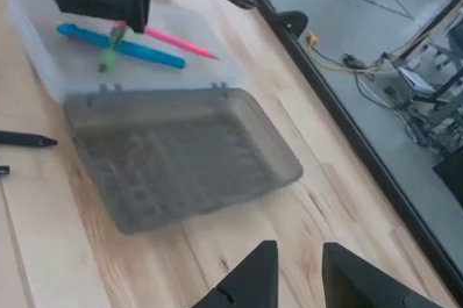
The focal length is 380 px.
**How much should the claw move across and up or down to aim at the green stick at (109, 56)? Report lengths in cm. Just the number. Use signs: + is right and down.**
(-17.8, -4.9)

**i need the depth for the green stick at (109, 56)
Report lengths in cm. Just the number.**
40.1

